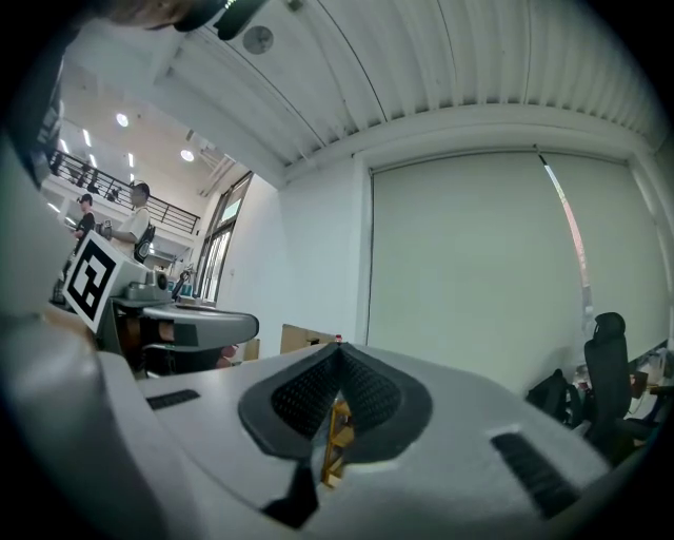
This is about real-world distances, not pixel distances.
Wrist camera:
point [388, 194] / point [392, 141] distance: 0.6 m
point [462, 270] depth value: 0.9 m
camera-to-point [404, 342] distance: 1.0 m
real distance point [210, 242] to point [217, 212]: 1.5 m
